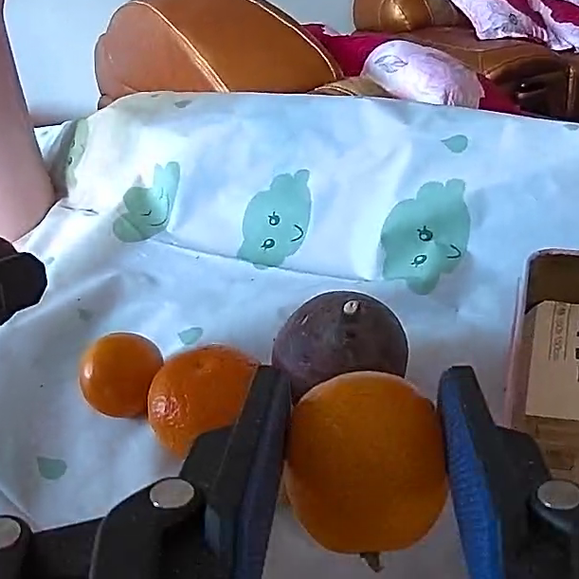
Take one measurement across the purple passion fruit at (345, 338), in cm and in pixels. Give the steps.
Physical size: about 4.9 cm
Edge pixels: (270, 357), (401, 325)
Apparent size = sqrt((401 - 270)^2 + (357 - 325)^2) = 135 px
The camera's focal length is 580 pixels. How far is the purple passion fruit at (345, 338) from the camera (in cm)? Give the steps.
Distance from the camera = focal length * physical size / apparent size = 580 * 4.9 / 135 = 21.1 cm
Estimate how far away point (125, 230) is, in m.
0.345
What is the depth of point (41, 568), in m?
0.063
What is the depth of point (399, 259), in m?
0.290
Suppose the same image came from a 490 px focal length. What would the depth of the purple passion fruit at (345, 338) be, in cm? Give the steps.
Distance from the camera = focal length * physical size / apparent size = 490 * 4.9 / 135 = 17.8 cm
